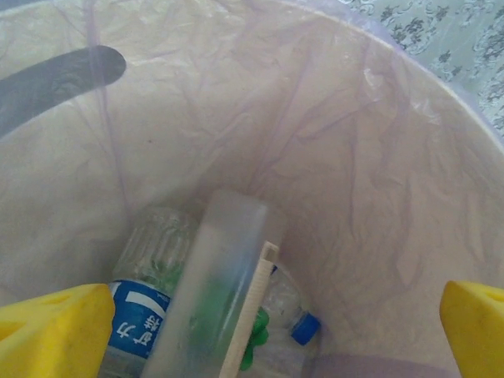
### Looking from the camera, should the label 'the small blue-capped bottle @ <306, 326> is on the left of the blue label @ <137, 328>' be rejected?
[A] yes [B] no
A

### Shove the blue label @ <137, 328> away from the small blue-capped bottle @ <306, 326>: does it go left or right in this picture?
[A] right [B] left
B

